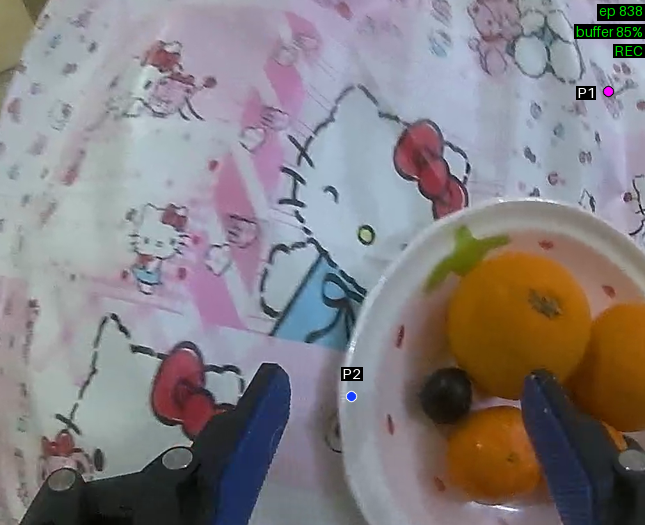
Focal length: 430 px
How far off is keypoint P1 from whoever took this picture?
Around 0.244m.

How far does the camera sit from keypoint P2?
The camera is 0.156m from keypoint P2.

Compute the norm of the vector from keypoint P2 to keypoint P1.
Roughly 0.277m.

